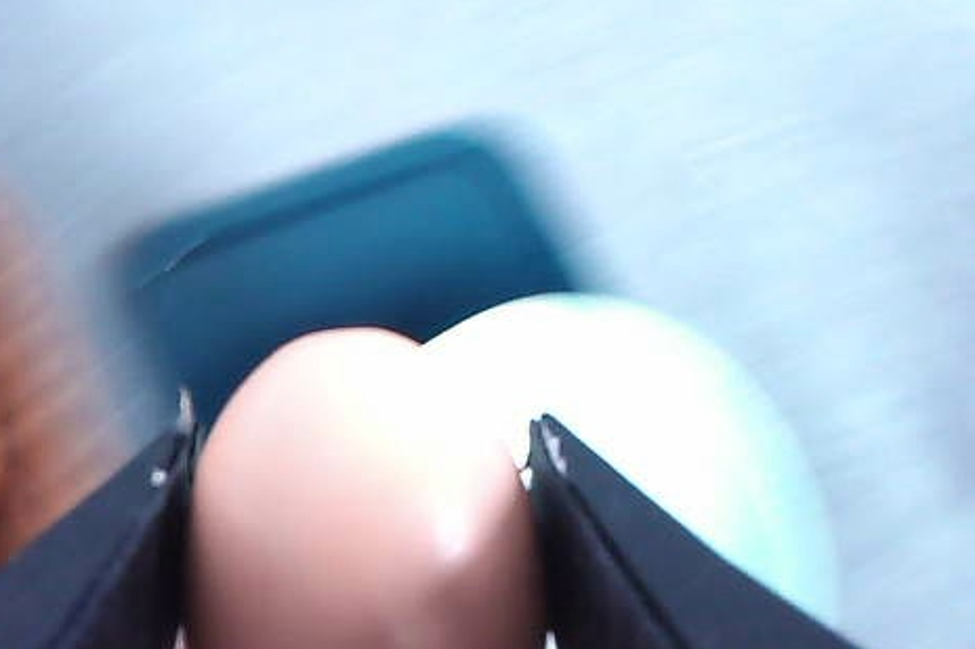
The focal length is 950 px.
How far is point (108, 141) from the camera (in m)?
0.353
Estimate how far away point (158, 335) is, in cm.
32.0
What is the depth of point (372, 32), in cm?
40.7
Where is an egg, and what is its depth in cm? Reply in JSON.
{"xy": [366, 566], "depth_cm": 10.0}
